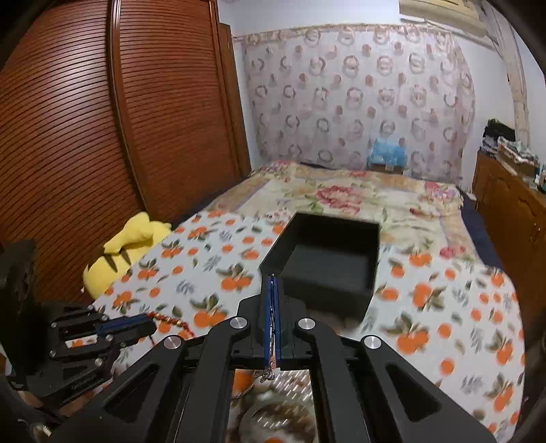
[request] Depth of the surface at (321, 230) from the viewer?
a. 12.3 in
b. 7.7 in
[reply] a
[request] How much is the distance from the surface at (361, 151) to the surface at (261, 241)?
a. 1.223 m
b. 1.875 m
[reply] b
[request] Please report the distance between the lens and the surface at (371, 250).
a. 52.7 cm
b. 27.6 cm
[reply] b
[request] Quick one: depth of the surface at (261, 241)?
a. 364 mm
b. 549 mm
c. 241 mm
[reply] a
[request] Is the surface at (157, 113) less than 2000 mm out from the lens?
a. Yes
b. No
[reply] a
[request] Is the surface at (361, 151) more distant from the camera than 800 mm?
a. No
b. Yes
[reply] b
